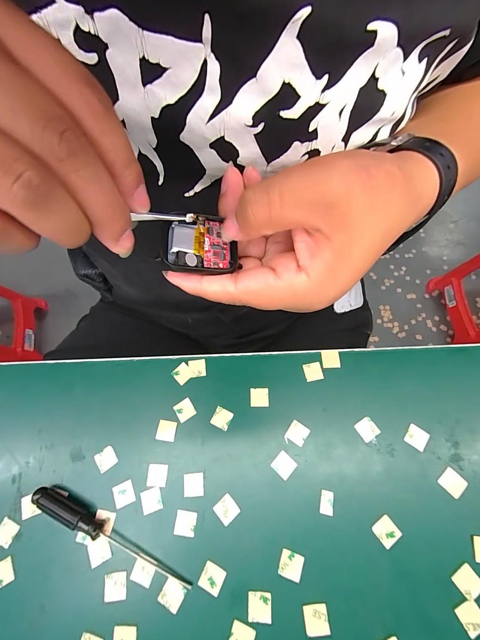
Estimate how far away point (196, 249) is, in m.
0.150
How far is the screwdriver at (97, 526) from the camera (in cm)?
19.7
